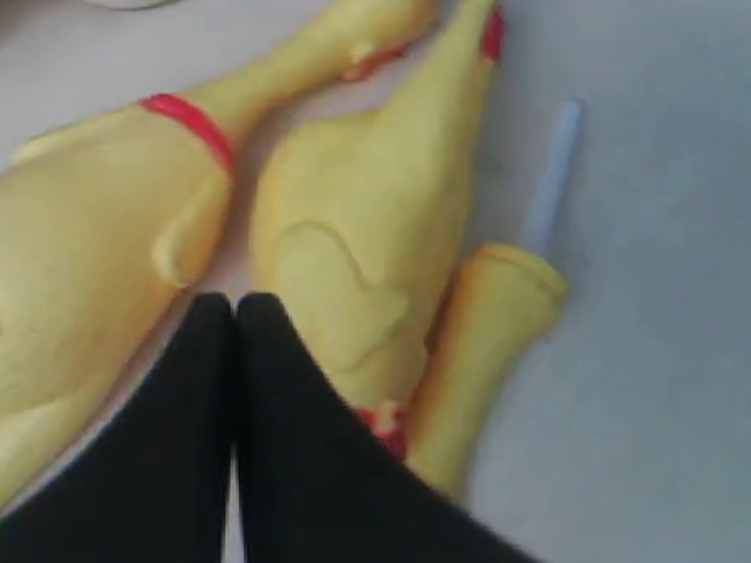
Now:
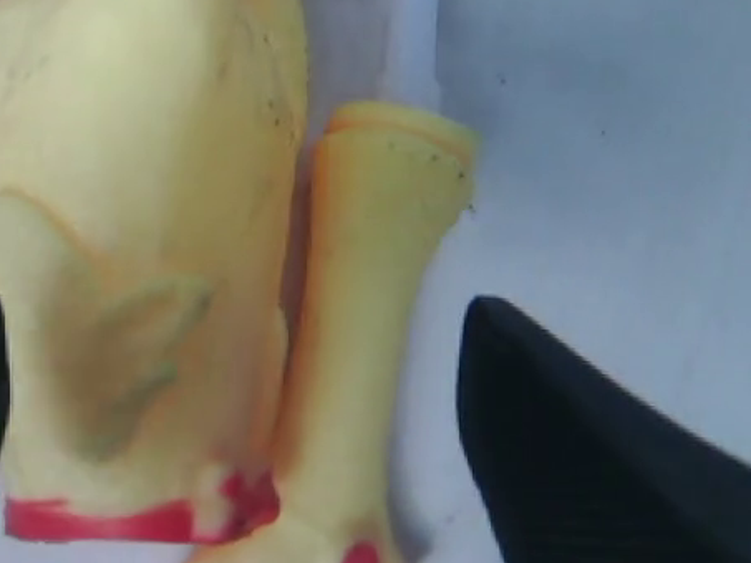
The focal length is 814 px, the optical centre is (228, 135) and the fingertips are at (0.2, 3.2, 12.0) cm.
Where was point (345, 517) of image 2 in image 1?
[438, 480]
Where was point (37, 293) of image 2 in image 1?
[328, 280]
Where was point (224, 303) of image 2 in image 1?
[412, 323]
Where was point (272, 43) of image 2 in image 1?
[457, 191]
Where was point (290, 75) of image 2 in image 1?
[461, 214]
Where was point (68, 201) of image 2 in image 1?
[350, 236]
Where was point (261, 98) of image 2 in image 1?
[450, 218]
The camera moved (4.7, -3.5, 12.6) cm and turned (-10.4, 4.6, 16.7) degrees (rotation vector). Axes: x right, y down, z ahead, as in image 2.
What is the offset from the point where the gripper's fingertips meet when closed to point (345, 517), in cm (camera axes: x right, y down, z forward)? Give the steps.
In image 1: (438, 480)
Lens distortion: small
With the camera's turn undone = (438, 480) rotated by (10.4, -4.6, -16.7) degrees = (425, 254)
Shift in y = 254 - 517 = -263 px
Pixels from centre = 254 - 135 = 119 px
Depth = (focal length · move down - pixels from centre · move ahead) / shift = (814 · (-3.5) - 119 · 12.6) / (-263) = (-2849 - 1499.4) / (-263) = -4348.4 / (-263) = 16.5 cm
Right of the camera = (x - centre x) · depth / focal length = (345 - 228) · 16.5 / 814 = 2.4 cm
Down from the camera = (y - centre y) · depth / focal length = (517 - 135) · 16.5 / 814 = 7.7 cm
Offset = (right, down, depth) - fingertips = (2.4, 7.7, 16.5) - (0.2, 3.2, 12.0) = (2.2, 4.5, 4.5) cm
Is that point where the fingertips would close? no
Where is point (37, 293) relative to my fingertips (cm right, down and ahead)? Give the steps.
In image 1: (328, 280)
Lens distortion: small
With the camera's turn undone = (328, 280) rotated by (10.4, -4.6, -16.7) degrees = (277, 108)
Shift in x = 277 - 37 = 240 px
Pixels from centre = 277 - 228 = 49 px
Depth = (focal length · move right - pixels from centre · move ahead) / shift = (814 · 4.7 - 49 · 12.6) / 240 = (3825.8 - 617.4) / 240 = 3208.4 / 240 = 13.4 cm
Right of the camera = (x - centre x) · depth / focal length = (37 - 228) · 13.4 / 814 = -3.1 cm
Down from the camera = (y - centre y) · depth / focal length = (293 - 135) · 13.4 / 814 = 2.6 cm
Offset = (right, down, depth) - fingertips = (-3.1, 2.6, 13.4) - (0.2, 3.2, 12.0) = (-3.3, -0.6, 1.4) cm
Is that point where the fingertips would close? no
